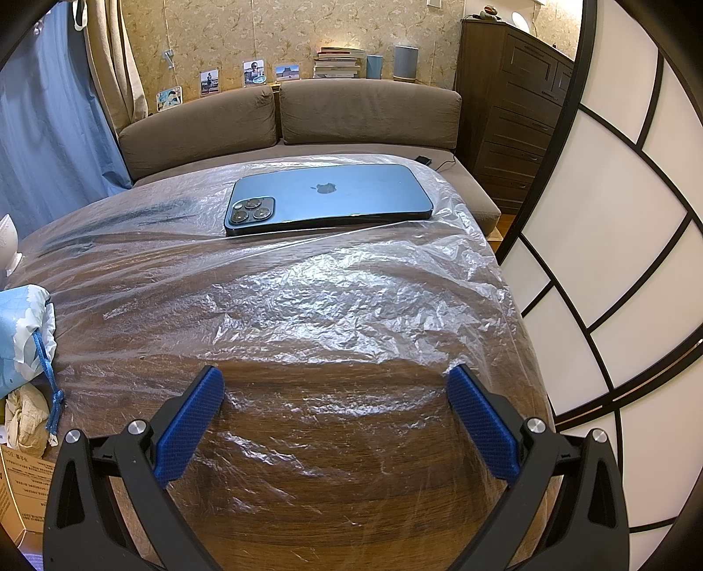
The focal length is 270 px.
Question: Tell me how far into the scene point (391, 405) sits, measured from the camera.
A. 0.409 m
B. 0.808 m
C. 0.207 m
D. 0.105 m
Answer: D.

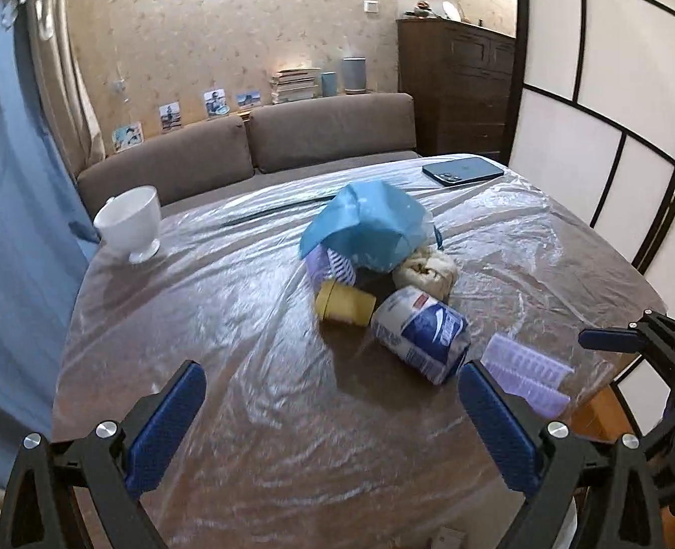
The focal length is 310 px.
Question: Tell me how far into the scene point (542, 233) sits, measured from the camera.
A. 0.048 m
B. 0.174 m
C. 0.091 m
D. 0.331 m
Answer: D.

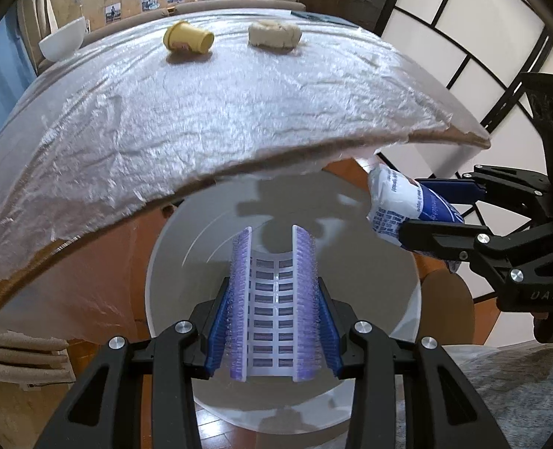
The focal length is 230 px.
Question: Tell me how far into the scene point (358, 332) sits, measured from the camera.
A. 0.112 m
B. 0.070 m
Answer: B.

